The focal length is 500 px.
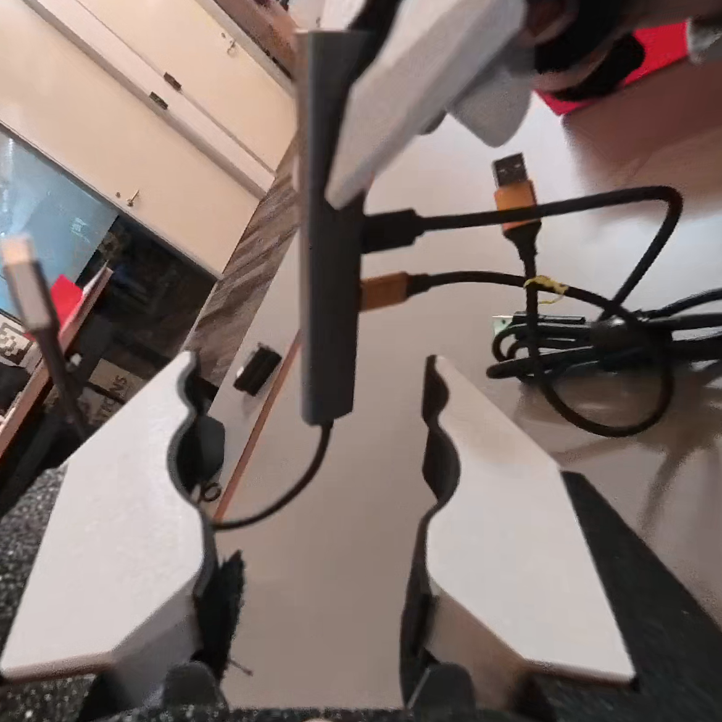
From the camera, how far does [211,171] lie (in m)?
4.418

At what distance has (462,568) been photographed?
0.237ft

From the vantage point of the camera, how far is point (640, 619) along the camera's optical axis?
0.220 ft

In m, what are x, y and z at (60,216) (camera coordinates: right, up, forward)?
(-2.233, 1.042, 3.586)

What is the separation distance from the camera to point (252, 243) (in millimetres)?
4116

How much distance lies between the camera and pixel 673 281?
260 mm

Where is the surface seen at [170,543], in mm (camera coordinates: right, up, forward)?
(-30, -29, 72)

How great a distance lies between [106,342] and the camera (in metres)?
1.585

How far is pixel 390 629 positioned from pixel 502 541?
0.213m

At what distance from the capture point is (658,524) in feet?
0.656

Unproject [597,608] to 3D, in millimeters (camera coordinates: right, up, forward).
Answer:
(32, -34, 68)

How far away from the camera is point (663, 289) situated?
0.262 metres

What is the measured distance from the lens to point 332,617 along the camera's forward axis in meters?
0.288

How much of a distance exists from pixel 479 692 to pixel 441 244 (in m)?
0.404
